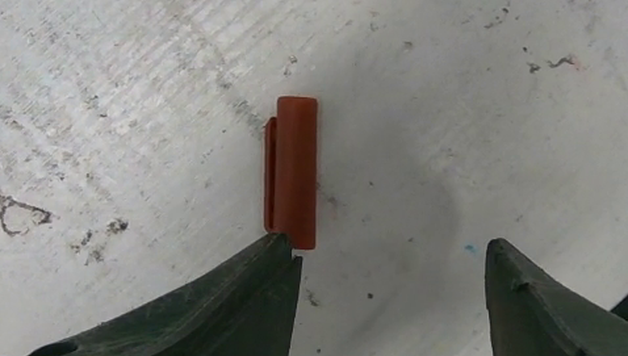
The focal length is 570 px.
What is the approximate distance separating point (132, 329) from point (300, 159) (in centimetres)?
7.9

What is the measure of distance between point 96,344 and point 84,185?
9.3cm

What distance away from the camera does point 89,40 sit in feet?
0.52

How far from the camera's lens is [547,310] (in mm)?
86

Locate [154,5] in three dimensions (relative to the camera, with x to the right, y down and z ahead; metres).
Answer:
(-0.041, -0.045, 0.158)

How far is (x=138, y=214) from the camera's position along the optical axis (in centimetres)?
16.8

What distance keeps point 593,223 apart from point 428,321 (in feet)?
0.20

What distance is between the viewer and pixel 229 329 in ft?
0.32

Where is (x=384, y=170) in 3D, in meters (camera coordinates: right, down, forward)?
(0.021, -0.002, 0.168)

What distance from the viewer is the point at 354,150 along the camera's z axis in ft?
0.55

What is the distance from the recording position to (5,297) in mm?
172

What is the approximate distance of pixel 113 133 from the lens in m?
0.16

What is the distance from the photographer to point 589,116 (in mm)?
166

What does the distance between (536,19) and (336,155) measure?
72mm

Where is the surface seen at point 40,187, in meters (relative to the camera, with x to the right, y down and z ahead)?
(-0.072, 0.003, 0.166)

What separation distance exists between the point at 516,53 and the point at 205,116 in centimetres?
9.2

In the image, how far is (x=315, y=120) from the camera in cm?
16.1

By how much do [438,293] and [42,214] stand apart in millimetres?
115
